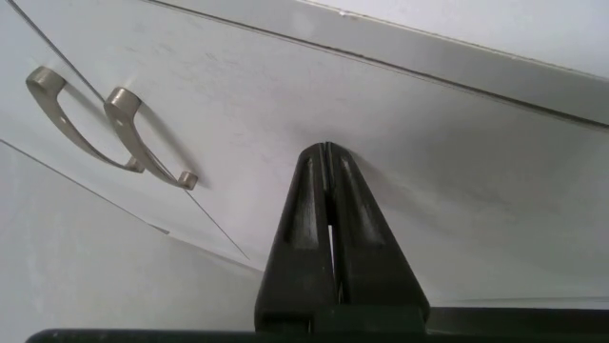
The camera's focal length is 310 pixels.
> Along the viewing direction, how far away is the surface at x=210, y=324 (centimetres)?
69.6 centimetres, roughly.
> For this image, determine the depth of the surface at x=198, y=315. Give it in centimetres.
I'd estimate 70.4 centimetres.
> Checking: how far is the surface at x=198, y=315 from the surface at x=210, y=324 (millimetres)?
That's roughly 35 millimetres.
